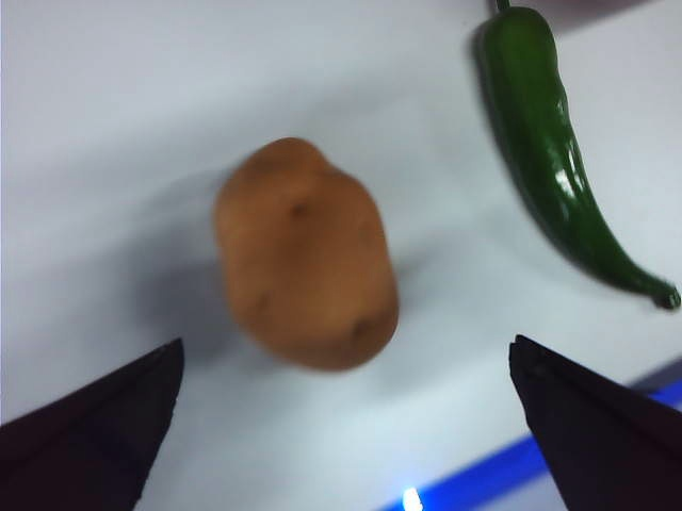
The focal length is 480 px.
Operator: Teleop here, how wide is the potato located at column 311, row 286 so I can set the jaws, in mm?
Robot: Looks like 61 mm.
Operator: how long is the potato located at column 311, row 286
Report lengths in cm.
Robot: Somewhere around 9.2 cm.
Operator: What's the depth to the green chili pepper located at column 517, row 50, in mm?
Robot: The camera is 220 mm from the green chili pepper located at column 517, row 50.
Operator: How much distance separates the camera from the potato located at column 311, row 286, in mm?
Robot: Somewhere near 164 mm.
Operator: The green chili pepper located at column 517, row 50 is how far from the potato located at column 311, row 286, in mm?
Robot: Approximately 147 mm.
